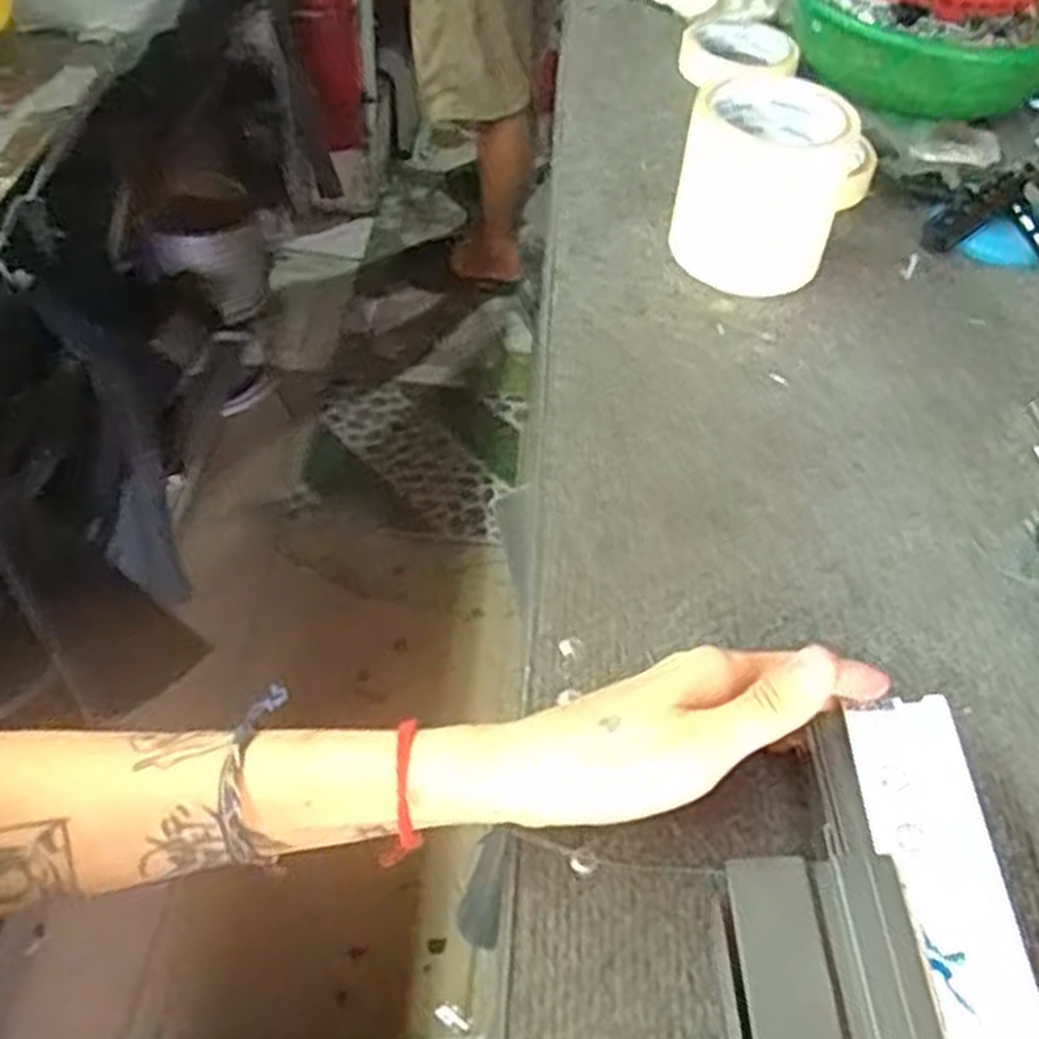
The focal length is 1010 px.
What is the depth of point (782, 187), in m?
0.562
